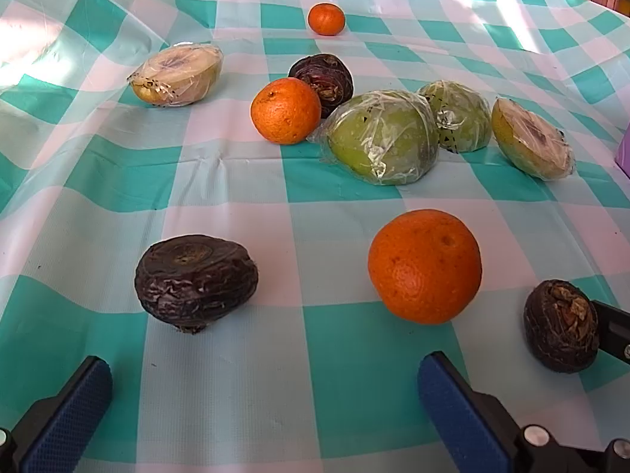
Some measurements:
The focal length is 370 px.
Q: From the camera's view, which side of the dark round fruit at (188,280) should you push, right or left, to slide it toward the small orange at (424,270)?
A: left
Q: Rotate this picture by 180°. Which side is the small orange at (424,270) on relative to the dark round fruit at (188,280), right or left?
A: left
